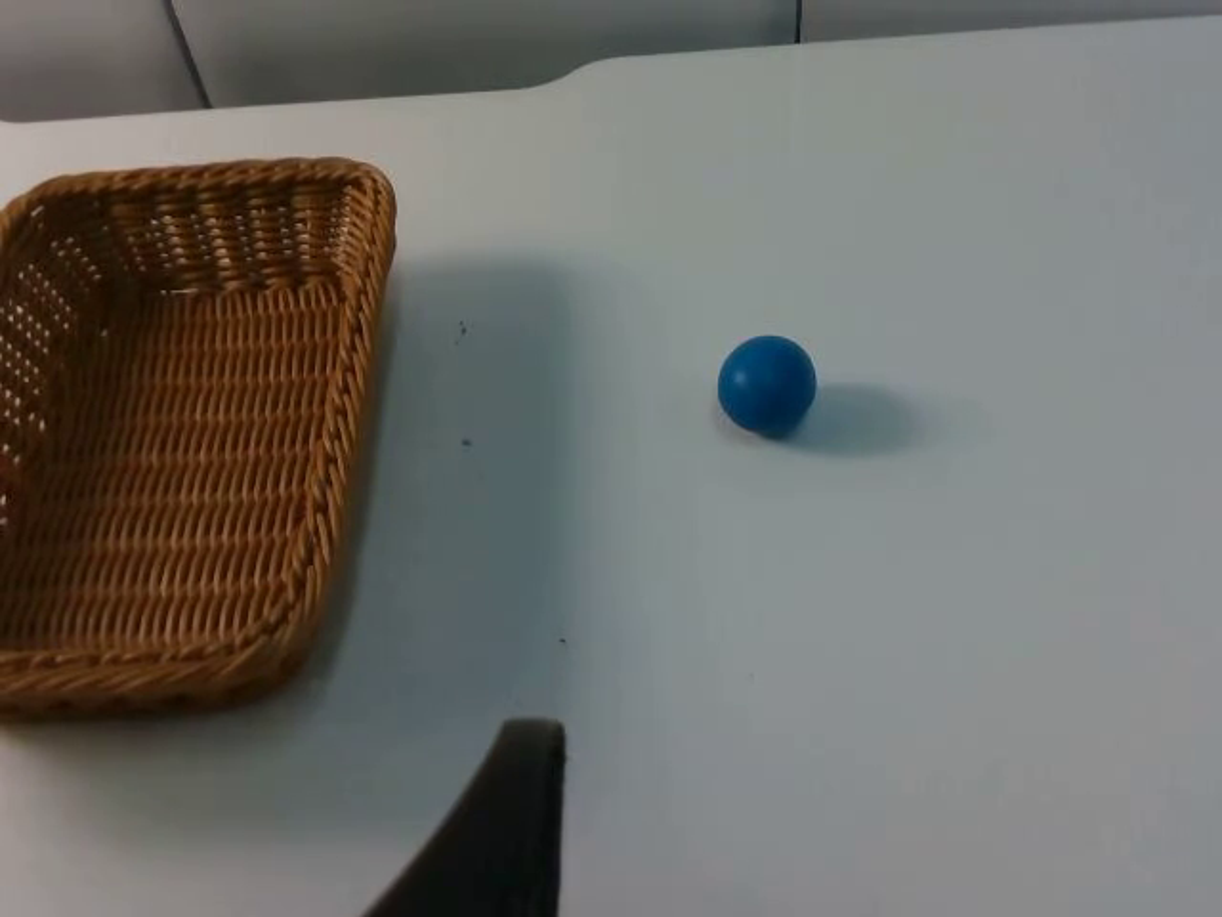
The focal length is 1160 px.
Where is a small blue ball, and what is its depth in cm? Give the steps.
Location: (768, 383)
Endpoints: (748, 430), (785, 337)
Span in the image = √((785 − 748)² + (430 − 337)²) = 100 px
True span ≈ 4.2 cm
Distance from the camera = focal length × true span ÷ span in the image = 1160 × 4.2 ÷ 100 = 48.7 cm
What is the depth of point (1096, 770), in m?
0.397
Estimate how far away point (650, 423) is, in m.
0.516
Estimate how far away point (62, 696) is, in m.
0.408
